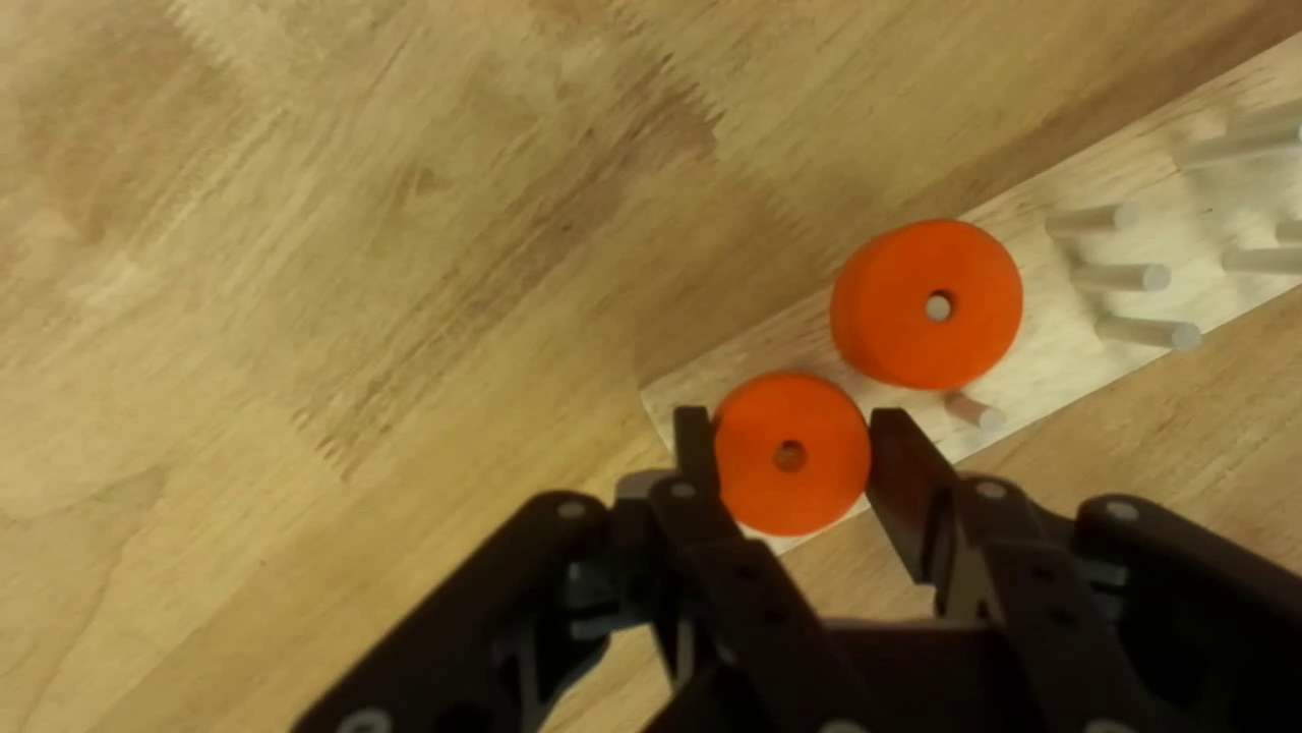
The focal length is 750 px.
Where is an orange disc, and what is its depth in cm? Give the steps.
Pixel: (793, 454)
Edges: (781, 373), (804, 534)
Apparent size = sqrt((804 - 781)**2 + (534 - 373)**2) = 163 px
Physical size ~ 3.5 cm
Depth = focal length * physical size / apparent size = 750 * 3.5 / 163 = 16.1 cm
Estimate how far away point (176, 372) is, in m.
0.193
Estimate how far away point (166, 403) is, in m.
0.194
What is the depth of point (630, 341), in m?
0.192
